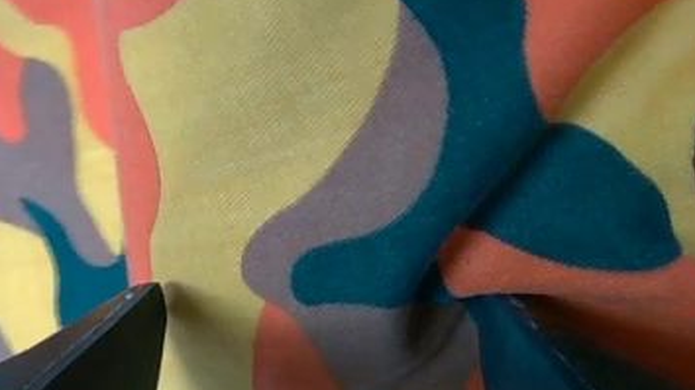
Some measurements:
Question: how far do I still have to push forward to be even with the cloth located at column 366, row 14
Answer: 12 millimetres forward.

